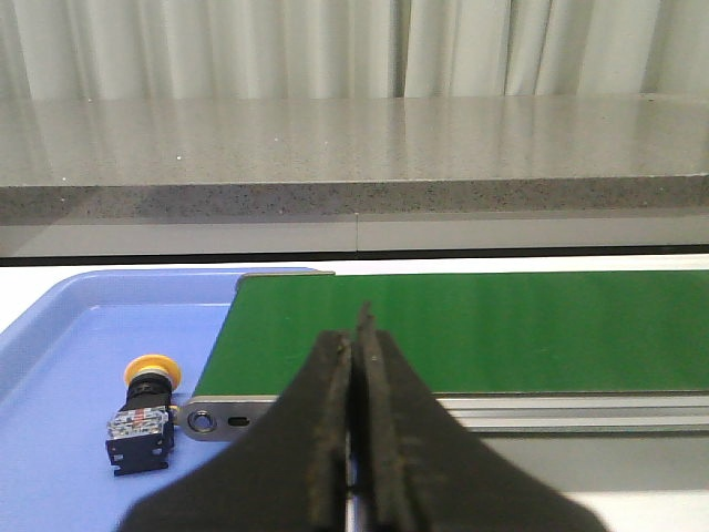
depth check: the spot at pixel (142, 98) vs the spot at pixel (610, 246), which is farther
spot at pixel (142, 98)

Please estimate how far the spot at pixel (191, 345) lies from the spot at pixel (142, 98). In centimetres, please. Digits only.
77.6

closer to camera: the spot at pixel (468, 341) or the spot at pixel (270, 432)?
spot at pixel (270, 432)

